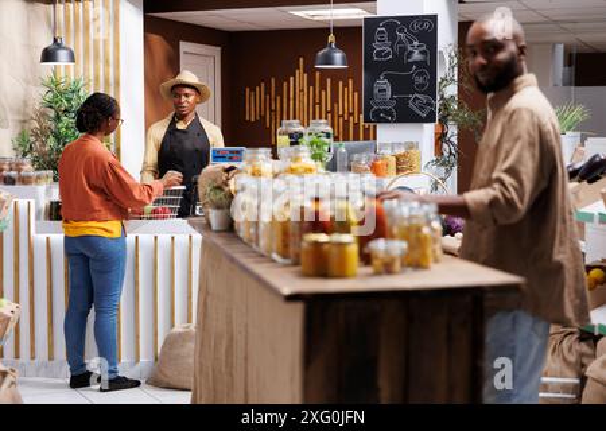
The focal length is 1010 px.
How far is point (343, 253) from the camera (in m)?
2.527
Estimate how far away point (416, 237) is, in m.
2.701
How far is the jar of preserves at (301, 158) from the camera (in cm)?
348.7
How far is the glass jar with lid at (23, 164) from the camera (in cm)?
602.7
